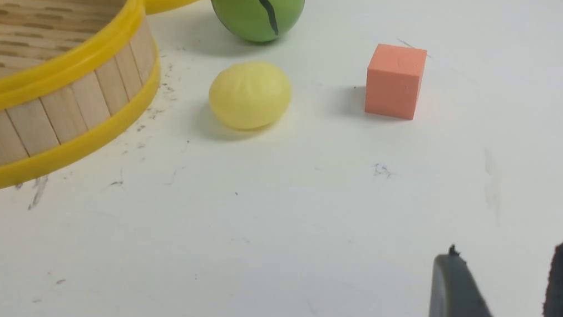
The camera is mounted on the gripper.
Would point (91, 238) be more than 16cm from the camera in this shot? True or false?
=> true
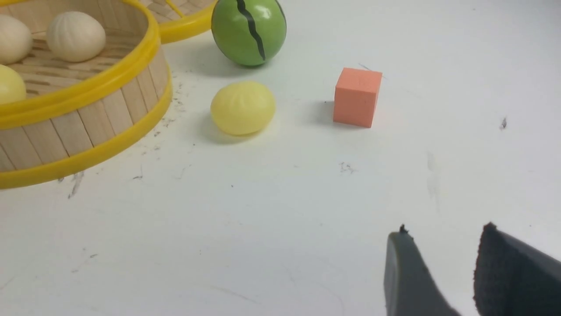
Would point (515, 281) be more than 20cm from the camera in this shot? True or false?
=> false
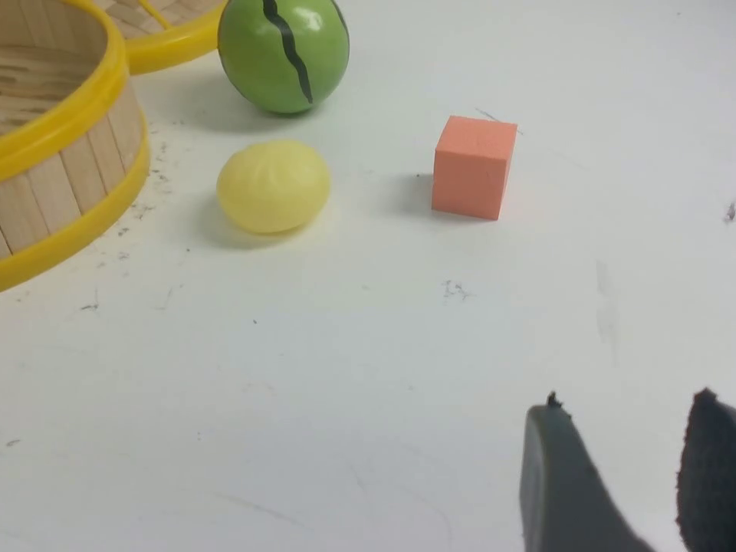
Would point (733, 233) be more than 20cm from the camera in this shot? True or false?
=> true
